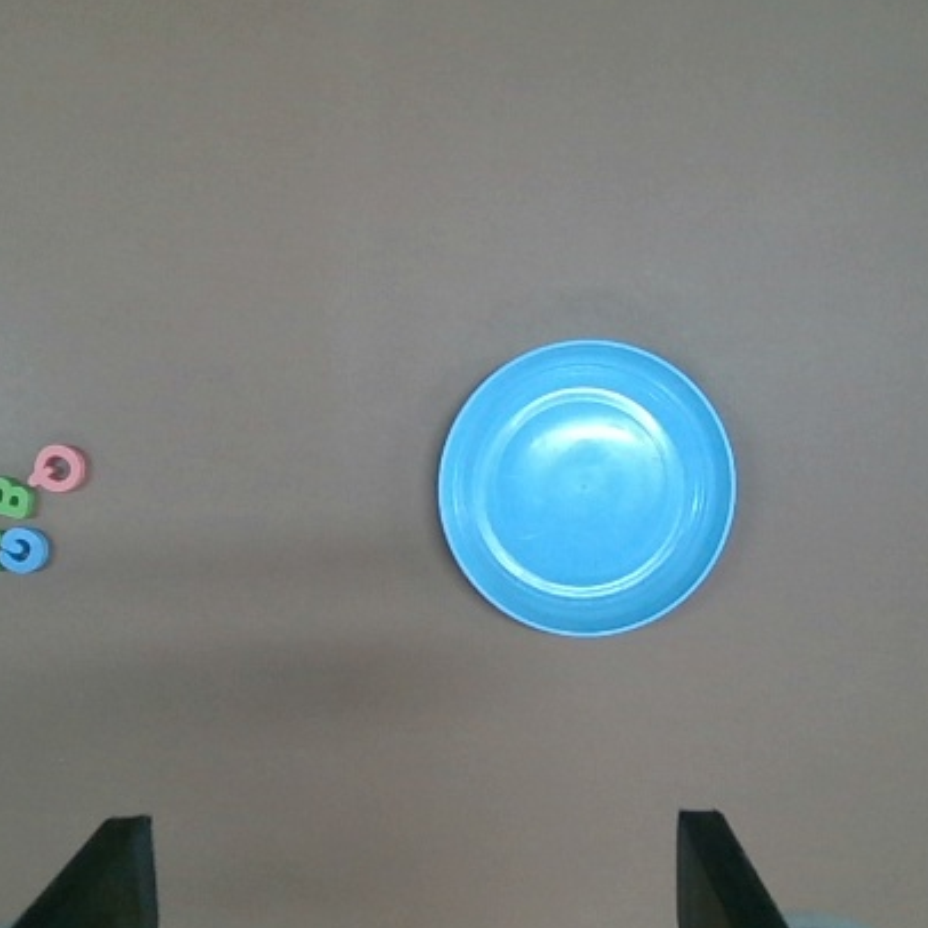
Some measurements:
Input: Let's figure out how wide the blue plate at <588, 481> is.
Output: I'd put it at 19.8 centimetres.
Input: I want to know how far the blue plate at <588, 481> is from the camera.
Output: The depth is 61.1 centimetres.
